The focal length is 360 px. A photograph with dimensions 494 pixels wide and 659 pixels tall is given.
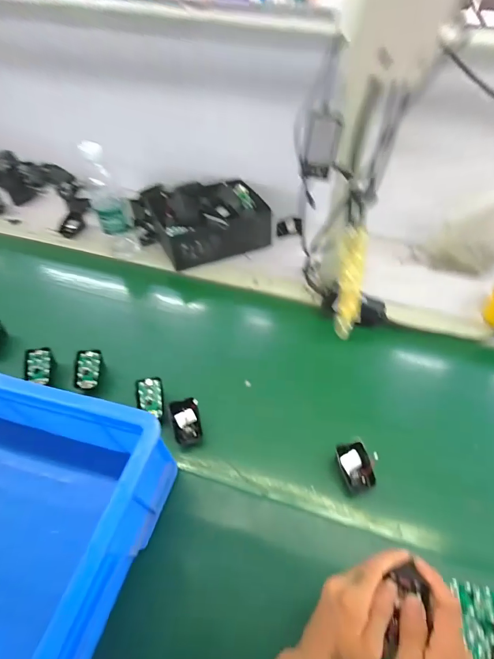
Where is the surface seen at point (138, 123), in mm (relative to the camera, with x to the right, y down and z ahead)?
(-491, -936, 1772)

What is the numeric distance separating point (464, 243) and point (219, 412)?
752 mm

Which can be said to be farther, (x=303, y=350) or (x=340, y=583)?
(x=303, y=350)

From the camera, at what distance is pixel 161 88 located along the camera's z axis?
173.6cm

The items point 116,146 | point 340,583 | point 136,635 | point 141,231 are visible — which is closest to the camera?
point 340,583

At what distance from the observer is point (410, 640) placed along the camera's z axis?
28.5cm

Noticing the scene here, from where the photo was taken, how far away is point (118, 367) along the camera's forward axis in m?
0.919

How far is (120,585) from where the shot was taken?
416 millimetres

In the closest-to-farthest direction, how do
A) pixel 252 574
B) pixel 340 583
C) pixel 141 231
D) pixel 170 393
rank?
pixel 340 583
pixel 252 574
pixel 141 231
pixel 170 393

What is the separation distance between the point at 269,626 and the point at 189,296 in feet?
2.525

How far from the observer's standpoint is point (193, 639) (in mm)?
413

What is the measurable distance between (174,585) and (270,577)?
12.5 cm

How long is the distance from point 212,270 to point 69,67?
1.316 metres

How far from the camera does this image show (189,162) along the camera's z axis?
190.7cm

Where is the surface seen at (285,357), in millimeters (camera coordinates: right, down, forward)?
(120, 88, 1070)

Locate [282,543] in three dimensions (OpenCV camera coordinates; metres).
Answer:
(0.049, 0.295, 0.466)

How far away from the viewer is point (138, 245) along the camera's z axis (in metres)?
0.872

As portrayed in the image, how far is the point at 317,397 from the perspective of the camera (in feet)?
3.401

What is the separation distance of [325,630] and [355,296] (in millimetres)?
303

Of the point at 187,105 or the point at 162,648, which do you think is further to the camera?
the point at 187,105

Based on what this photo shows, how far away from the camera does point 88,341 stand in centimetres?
89.0

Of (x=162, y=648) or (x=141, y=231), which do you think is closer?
(x=162, y=648)

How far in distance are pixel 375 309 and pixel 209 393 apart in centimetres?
56.4
